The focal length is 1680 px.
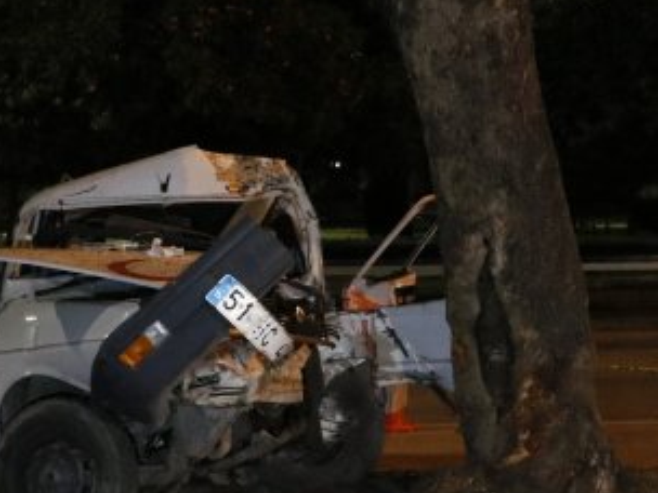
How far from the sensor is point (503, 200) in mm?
7596

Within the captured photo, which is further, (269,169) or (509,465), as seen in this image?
(269,169)

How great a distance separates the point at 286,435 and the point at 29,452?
1278 mm

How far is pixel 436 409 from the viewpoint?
14.7 m

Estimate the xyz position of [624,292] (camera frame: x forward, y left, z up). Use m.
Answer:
(30.28, -5.26, -0.84)

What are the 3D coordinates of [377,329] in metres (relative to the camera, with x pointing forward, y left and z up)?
(8.66, -0.25, -0.43)

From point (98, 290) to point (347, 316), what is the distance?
1271 mm

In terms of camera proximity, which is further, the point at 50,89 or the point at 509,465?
the point at 50,89

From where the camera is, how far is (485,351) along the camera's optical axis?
7.66 metres

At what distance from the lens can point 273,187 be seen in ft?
28.9

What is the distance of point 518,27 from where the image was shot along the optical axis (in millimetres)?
7661

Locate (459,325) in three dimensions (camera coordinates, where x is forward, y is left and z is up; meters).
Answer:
(7.72, -0.60, -0.36)

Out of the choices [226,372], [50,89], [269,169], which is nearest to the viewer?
[226,372]

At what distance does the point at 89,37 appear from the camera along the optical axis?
2270cm

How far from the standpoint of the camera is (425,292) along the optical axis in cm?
3066

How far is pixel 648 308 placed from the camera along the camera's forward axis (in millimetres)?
26382

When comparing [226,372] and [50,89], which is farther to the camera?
[50,89]

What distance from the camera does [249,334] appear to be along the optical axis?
6.92 meters

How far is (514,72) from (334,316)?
1.52 m

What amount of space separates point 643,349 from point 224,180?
1273cm

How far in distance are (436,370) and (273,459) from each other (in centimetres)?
98

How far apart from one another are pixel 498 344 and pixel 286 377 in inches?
38.3

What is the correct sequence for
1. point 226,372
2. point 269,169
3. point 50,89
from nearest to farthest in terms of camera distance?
point 226,372, point 269,169, point 50,89
